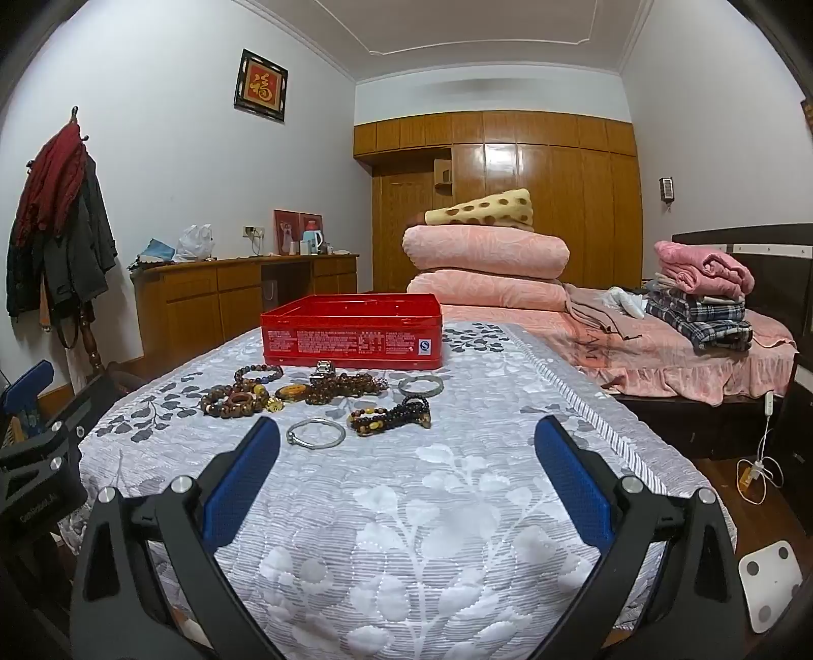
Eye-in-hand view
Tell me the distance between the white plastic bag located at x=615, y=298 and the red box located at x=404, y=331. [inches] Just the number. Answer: 42.3
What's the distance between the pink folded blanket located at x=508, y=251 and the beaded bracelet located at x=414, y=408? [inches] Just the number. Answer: 37.4
